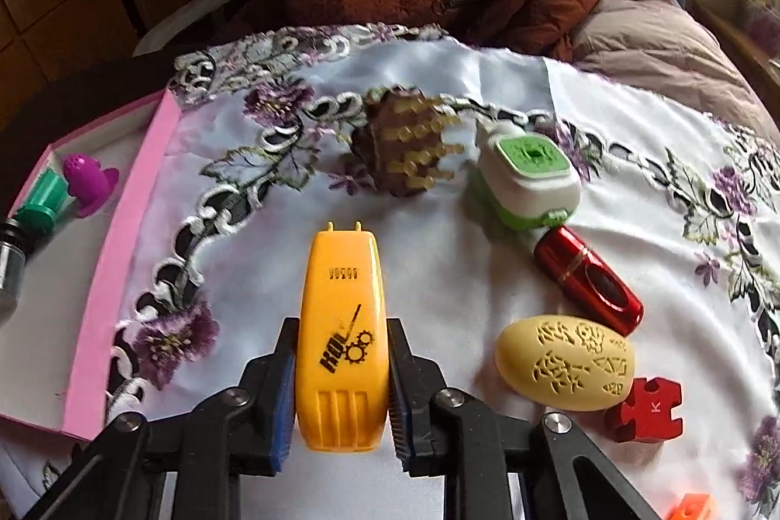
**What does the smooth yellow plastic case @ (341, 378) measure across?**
Close to 2.4 centimetres.

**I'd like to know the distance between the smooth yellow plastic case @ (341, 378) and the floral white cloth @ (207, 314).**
Just about 12.1 centimetres.

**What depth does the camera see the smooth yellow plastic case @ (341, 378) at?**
It's roughly 9.0 centimetres from the lens.

